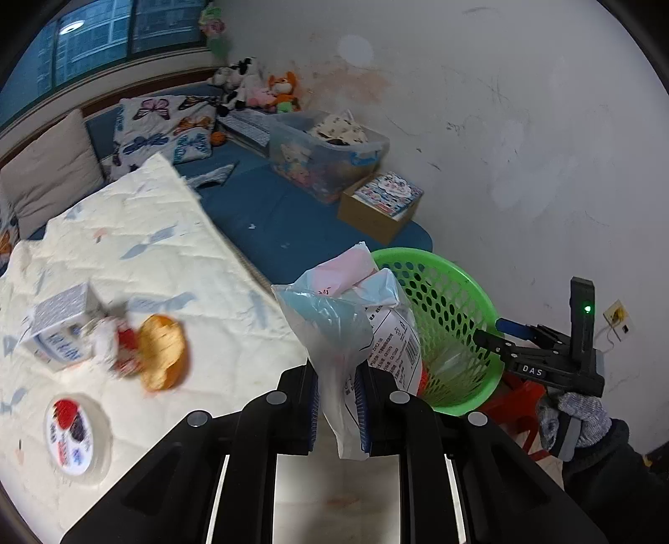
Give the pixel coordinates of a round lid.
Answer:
(77, 435)

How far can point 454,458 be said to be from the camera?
0.061 metres

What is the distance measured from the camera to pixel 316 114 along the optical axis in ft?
3.218

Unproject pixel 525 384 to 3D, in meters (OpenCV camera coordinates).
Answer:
(0.566, 0.294, 0.563)

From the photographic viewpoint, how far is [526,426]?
29.14 inches

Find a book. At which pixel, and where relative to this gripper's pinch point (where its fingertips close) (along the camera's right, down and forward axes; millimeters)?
[380, 205], offset (162, -307, 718)

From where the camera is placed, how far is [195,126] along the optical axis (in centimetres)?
103.7

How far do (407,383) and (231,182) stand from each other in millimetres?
1016

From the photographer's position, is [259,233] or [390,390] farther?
[259,233]

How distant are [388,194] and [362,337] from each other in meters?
0.870

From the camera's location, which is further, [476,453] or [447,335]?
[447,335]

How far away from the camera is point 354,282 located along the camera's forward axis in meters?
0.126

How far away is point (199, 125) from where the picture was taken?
1055 millimetres

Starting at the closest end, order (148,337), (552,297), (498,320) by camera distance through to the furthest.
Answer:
1. (148,337)
2. (498,320)
3. (552,297)

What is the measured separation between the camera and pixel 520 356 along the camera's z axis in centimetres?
19.3

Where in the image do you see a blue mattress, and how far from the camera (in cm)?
(272, 218), 81.8 cm

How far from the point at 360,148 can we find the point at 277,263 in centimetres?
46.6

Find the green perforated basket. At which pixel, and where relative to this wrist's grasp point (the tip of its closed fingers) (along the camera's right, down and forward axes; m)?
(455,334), offset (0.224, 0.057, 0.299)

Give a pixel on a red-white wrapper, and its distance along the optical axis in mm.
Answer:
(117, 347), 142 mm

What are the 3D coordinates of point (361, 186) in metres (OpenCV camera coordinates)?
(0.104, -0.362, 0.899)

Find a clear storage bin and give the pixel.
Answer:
(326, 151)

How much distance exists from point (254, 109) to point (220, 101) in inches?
10.60

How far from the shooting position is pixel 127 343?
0.156 m
